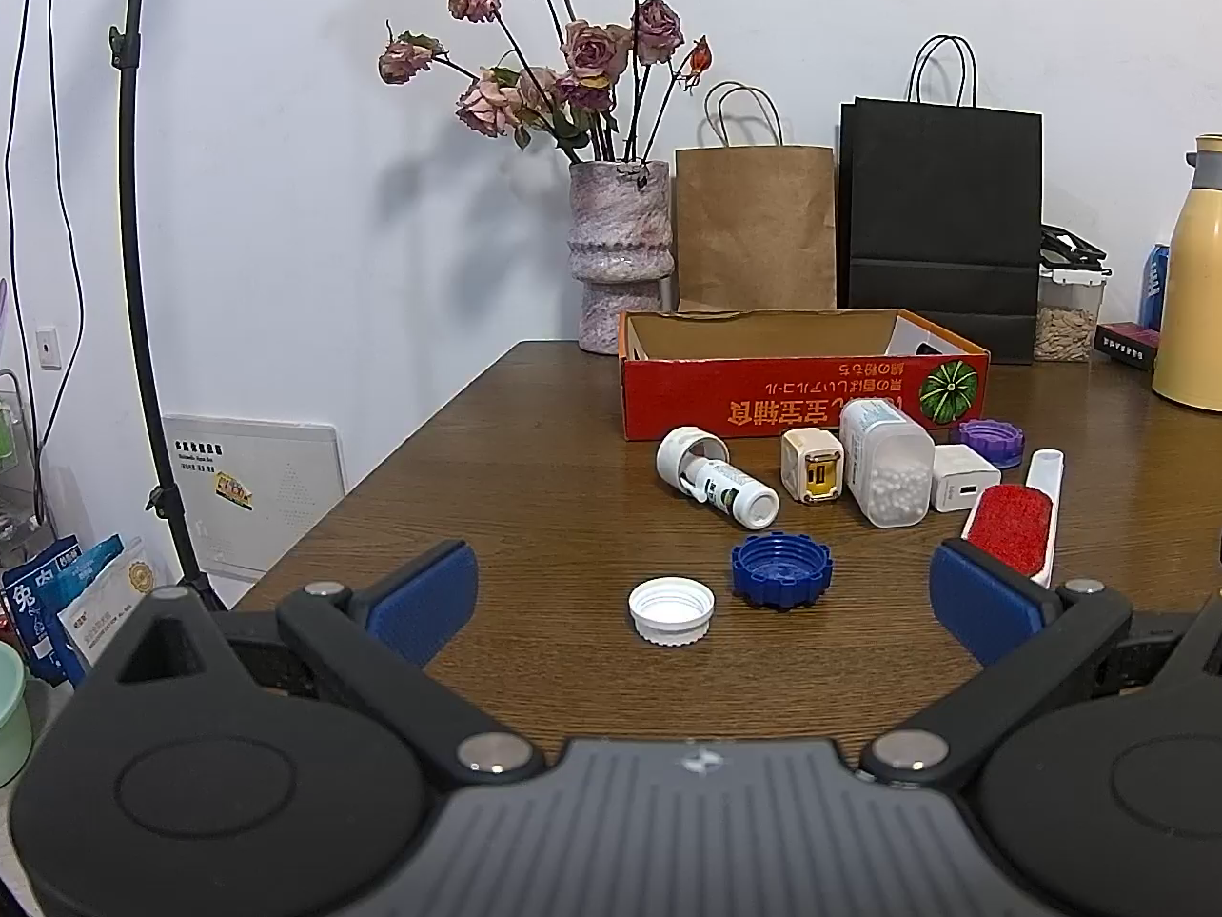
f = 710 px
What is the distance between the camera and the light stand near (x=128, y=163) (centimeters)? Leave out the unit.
61

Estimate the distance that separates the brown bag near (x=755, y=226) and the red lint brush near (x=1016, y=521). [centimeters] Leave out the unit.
59

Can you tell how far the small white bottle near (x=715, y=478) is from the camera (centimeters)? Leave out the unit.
46

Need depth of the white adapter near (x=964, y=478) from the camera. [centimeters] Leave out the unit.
46

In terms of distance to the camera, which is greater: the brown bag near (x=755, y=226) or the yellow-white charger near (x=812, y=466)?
brown bag

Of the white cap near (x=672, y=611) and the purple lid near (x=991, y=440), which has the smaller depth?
white cap

